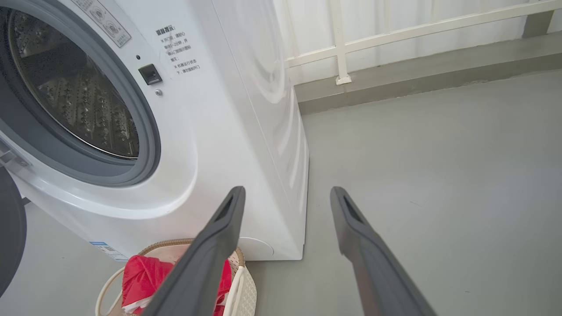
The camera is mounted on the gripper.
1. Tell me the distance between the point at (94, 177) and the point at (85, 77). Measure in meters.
Estimated: 0.316 meters.
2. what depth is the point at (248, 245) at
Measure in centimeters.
The camera is 46.7 centimeters from the point at (248, 245).
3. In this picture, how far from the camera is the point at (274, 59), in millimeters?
Maybe 466 millimeters.
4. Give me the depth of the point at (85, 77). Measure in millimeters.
550 millimeters from the camera.
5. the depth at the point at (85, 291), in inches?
Looks like 25.1 inches.
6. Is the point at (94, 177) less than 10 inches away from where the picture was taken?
nope
